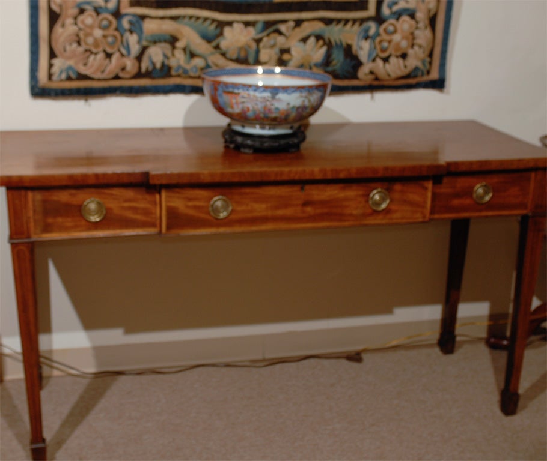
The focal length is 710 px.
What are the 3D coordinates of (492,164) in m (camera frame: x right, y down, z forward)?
(0.51, -0.15, 1.63)

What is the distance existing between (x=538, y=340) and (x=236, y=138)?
51.8 inches

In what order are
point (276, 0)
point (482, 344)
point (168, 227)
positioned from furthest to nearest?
point (482, 344) → point (276, 0) → point (168, 227)

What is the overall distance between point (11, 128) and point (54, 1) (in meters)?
0.35

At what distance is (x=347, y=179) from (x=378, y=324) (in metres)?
0.83

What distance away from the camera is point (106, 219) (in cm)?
150

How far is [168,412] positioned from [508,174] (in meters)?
1.09

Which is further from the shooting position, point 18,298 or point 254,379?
point 254,379

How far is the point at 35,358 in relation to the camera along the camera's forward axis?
1573 millimetres

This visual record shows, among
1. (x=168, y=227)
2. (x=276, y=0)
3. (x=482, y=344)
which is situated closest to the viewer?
(x=168, y=227)

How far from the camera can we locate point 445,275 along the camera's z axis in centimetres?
228

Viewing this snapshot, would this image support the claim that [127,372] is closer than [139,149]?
No

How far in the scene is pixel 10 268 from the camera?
77.2 inches

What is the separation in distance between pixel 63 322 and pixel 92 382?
195 mm

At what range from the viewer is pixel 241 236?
6.81 feet

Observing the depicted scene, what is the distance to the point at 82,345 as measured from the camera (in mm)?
2084

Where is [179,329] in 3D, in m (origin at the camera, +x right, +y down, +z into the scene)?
(-0.28, 0.30, 2.14)

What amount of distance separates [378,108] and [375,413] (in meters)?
0.86

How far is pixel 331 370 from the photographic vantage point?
2.16 metres

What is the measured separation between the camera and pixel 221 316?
2.15 metres

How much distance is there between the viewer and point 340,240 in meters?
2.15

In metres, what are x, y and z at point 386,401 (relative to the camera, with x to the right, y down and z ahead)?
(0.32, 0.49, 2.01)

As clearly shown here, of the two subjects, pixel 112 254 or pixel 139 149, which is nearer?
pixel 139 149
